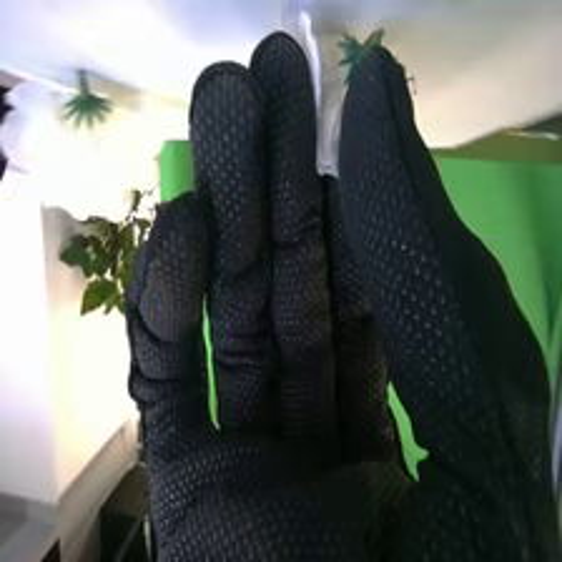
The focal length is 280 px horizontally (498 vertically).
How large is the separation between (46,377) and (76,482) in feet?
2.316

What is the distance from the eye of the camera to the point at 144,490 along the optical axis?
10.345 feet

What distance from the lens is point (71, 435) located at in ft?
8.928

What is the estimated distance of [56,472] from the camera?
259.8 cm

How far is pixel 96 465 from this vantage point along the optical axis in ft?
9.859

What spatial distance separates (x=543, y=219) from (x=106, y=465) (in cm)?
382.4

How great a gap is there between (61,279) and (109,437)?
116.8cm

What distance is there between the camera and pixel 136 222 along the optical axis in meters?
2.784

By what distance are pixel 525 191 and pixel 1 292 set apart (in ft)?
11.930

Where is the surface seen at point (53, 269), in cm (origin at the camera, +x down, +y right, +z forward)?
(-4.6, -202.1, 247.0)

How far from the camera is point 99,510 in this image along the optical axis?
3035mm

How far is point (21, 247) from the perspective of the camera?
240.2 cm

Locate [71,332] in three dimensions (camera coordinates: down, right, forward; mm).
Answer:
(285, -2008, 2659)

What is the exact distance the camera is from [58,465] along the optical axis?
2.611m

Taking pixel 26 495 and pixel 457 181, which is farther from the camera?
pixel 26 495

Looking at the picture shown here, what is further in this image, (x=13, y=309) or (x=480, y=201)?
(x=13, y=309)

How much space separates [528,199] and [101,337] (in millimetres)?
3475

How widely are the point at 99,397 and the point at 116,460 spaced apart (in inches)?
21.18

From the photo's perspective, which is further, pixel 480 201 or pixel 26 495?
pixel 26 495

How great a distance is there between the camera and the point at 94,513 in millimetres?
2980

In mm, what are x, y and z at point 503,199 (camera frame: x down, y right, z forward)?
(-168, 825, 1056)
